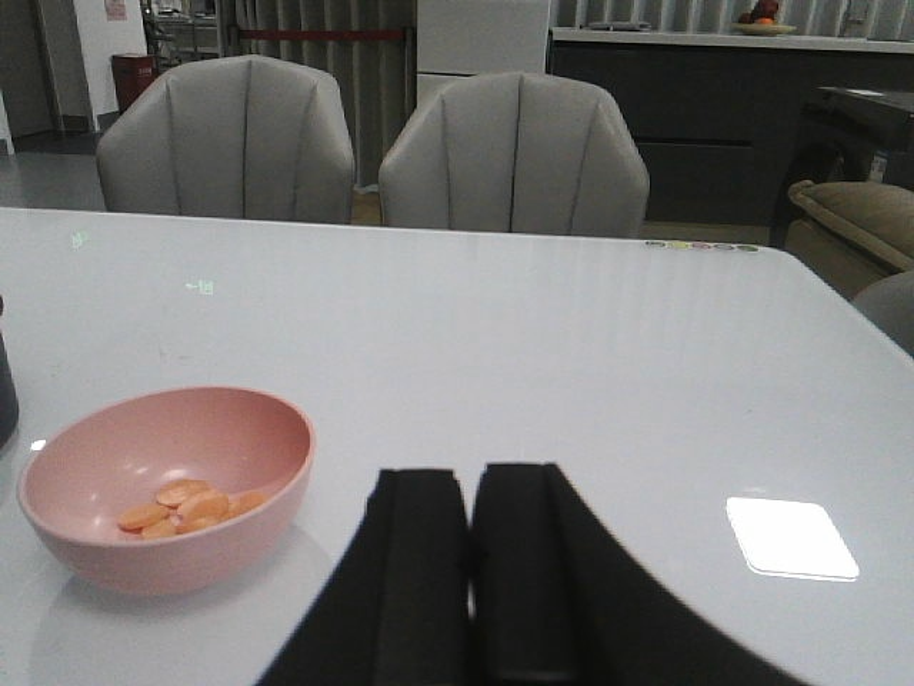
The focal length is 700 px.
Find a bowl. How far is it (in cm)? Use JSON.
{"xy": [239, 439], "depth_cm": 40.7}
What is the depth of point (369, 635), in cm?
7.6
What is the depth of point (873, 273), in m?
1.31
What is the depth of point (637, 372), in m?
0.56
